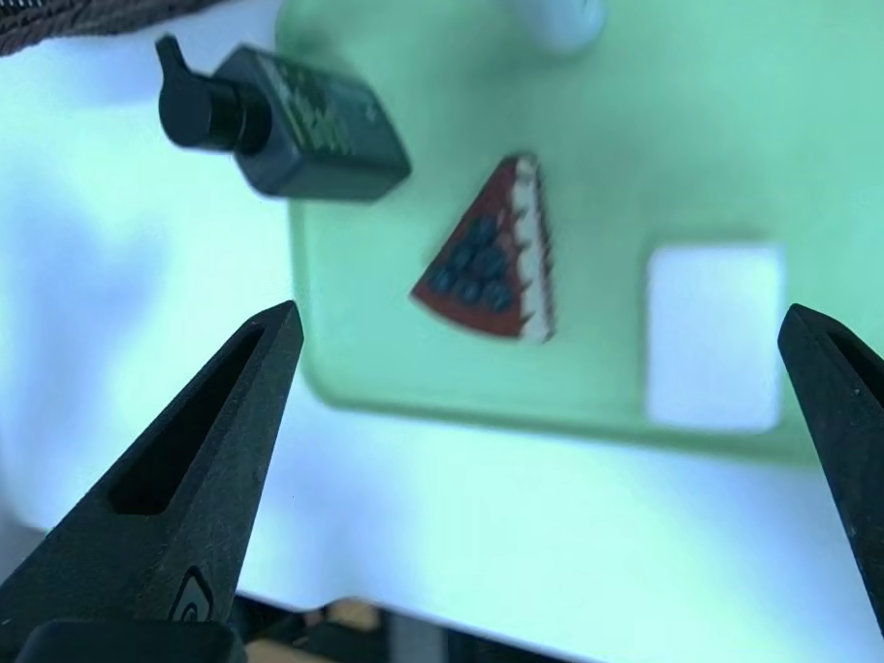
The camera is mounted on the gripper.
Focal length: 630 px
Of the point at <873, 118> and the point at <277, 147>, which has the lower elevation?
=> The point at <873, 118>.
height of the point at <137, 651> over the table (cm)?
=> 29.6 cm.
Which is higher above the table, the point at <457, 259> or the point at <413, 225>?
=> The point at <457, 259>.
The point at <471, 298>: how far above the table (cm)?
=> 4.8 cm.
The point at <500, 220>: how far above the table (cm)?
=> 4.3 cm.
